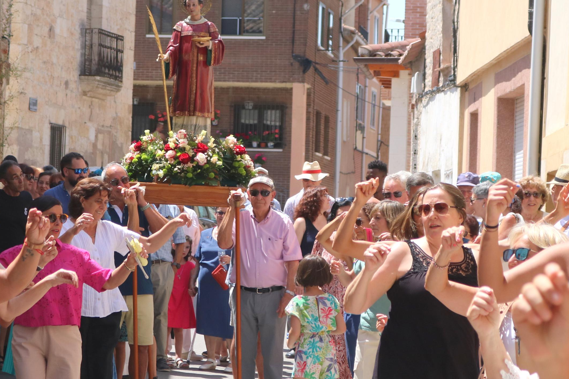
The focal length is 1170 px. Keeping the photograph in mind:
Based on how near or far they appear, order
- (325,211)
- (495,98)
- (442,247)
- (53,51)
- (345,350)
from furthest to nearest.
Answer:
(53,51) > (495,98) > (325,211) > (345,350) > (442,247)

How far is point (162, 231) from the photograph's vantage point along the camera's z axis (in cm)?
799

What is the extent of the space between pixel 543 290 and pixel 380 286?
342 centimetres

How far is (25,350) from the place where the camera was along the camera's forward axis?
6.62 metres

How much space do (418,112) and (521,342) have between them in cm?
2206

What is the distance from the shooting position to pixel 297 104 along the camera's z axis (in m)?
40.3

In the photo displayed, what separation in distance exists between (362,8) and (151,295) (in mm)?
40790

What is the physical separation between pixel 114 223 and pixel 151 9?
109 feet

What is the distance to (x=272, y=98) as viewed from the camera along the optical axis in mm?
40501

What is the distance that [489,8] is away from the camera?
54.5 feet

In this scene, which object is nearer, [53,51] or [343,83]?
[53,51]

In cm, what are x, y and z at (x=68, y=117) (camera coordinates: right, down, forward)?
(-491, -165, 2636)

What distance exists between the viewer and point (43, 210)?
6.96 meters

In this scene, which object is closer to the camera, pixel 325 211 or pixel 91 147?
pixel 325 211

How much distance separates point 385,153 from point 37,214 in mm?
51193

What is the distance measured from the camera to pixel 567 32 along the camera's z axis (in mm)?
12791

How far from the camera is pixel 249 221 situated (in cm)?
1006

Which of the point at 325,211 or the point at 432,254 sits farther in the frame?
the point at 325,211

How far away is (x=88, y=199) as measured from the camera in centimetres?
755

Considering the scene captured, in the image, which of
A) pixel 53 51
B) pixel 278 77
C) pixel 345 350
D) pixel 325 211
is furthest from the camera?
pixel 278 77

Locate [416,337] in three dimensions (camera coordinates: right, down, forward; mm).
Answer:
(585, 659, 5253)

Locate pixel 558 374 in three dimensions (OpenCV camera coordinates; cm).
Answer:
(45, 31, 197)

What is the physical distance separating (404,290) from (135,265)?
2.50 m
